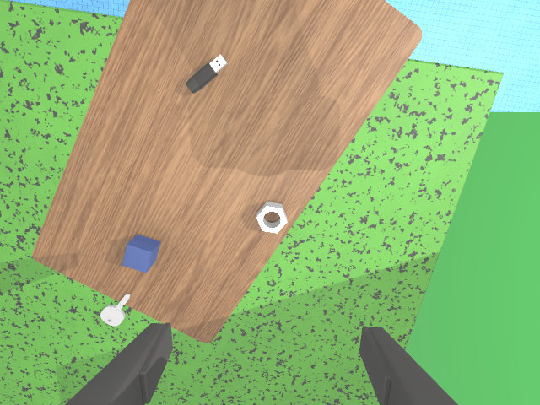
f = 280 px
Input: Is the block rightward of where the gripper currently is? Answer yes or no.
Output: No
Input: How far in front of the end effector tip, along its axis, is the block? Answer in a sentence.
Output: That'd be 16.0 centimeters.
Input: Distance of pixel (21, 241) from the lens? Tell me briefly.
Output: Maybe 29.8 centimeters.
